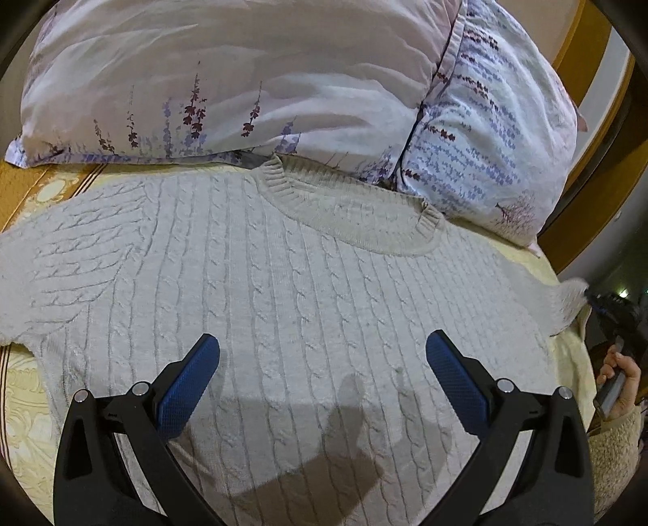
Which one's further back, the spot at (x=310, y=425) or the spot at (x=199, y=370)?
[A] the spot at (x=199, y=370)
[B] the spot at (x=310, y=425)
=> B
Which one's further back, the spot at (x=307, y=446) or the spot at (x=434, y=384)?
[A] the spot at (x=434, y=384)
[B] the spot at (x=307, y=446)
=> A
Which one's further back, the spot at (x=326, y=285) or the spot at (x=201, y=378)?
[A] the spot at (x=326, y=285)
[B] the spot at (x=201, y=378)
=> A
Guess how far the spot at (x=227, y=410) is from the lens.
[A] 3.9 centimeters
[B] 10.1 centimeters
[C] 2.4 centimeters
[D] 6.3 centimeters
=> B
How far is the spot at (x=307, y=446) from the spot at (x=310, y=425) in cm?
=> 1.2 centimeters
